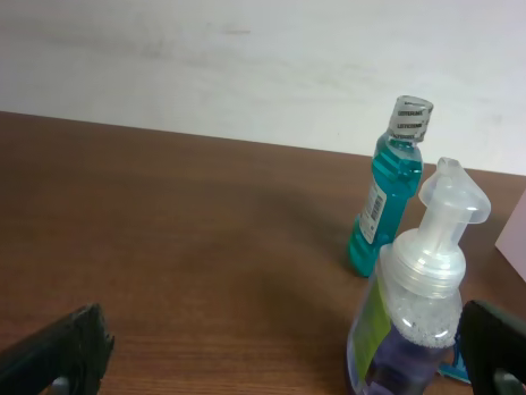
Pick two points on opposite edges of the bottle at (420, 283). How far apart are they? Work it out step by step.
Physical size ≈ 4.8 cm
Edges: (376, 266), (459, 298)
Size in the image = √((459 - 376)² + (298 - 266)²) = 89 px
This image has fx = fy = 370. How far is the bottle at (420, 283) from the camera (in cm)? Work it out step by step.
Depth = focal length × physical size / size in the image = 370 × 4.8 / 89 = 20.0 cm
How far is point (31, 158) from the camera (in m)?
0.474
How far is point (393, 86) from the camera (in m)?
0.590
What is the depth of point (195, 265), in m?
0.350
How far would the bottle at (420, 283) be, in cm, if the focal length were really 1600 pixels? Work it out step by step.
Depth = focal length × physical size / size in the image = 1600 × 4.8 / 89 = 86.3 cm
